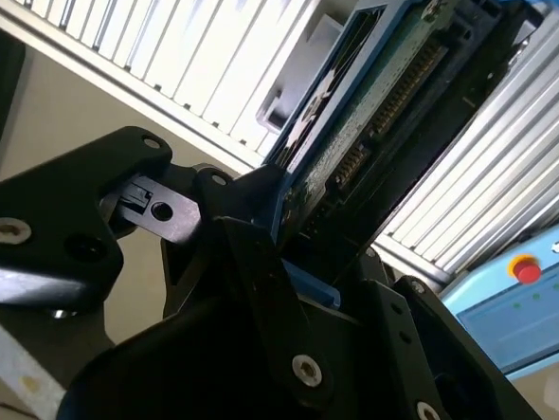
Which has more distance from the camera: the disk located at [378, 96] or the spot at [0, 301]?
The disk located at [378, 96]
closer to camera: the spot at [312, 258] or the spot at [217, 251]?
The spot at [217, 251]
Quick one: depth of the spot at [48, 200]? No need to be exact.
8 cm
